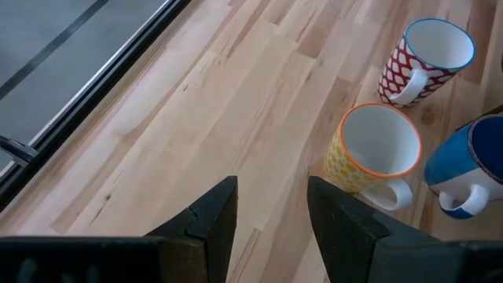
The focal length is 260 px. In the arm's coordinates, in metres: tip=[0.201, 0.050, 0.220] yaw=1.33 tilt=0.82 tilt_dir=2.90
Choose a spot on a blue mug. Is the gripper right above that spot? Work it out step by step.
Blue mug: at (464, 169)
Going straight down, the gripper lands at: (263, 244)
Offset right in the image ≈ 0.214 m
Offset up in the image ≈ 0.064 m
Image right, in the arm's axes = (cos(yaw), sin(yaw)) = (cos(1.33), sin(1.33)) = (0.238, 0.971)
Image up, in the arm's axes = (-sin(yaw), cos(yaw)) = (-0.971, 0.238)
Move = offset right × image right + offset up × image up = 0.214 × (0.238, 0.971) + 0.064 × (-0.971, 0.238) = (-0.011, 0.223) m
Goal = tip + move = (0.201, 0.050) + (-0.011, 0.223) = (0.190, 0.273) m
Length of the move = √((-0.011)² + 0.223²) = 0.223 m
Lined up (within 0.02 m)? 0.223 ≥ 0.02, so no
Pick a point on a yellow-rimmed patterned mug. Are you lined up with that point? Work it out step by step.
Yellow-rimmed patterned mug: at (374, 149)
Going straight down, the gripper lands at: (263, 244)
Offset right in the image ≈ 0.145 m
Offset up in the image ≈ 0.109 m
Image right, in the arm's axes = (cos(yaw), sin(yaw)) = (cos(1.33), sin(1.33)) = (0.238, 0.971)
Image up, in the arm's axes = (-sin(yaw), cos(yaw)) = (-0.971, 0.238)
Move = offset right × image right + offset up × image up = 0.145 × (0.238, 0.971) + 0.109 × (-0.971, 0.238) = (-0.071, 0.167) m
Goal = tip + move = (0.201, 0.050) + (-0.071, 0.167) = (0.130, 0.217) m
Length of the move = √((-0.071)² + 0.167²) = 0.181 m
Lined up (within 0.02 m)? 0.181 ≥ 0.02, so no
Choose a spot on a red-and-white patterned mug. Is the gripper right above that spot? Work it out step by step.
Red-and-white patterned mug: at (434, 52)
Going straight down, the gripper lands at: (263, 244)
Offset right in the image ≈ 0.232 m
Offset up in the image ≈ 0.229 m
Image right, in the arm's axes = (cos(yaw), sin(yaw)) = (cos(1.33), sin(1.33)) = (0.238, 0.971)
Image up, in the arm's axes = (-sin(yaw), cos(yaw)) = (-0.971, 0.238)
Move = offset right × image right + offset up × image up = 0.232 × (0.238, 0.971) + 0.229 × (-0.971, 0.238) = (-0.167, 0.280) m
Goal = tip + move = (0.201, 0.050) + (-0.167, 0.280) = (0.034, 0.330) m
Length of the move = √((-0.167)² + 0.280²) = 0.326 m
Lined up (within 0.02 m)? 0.326 ≥ 0.02, so no
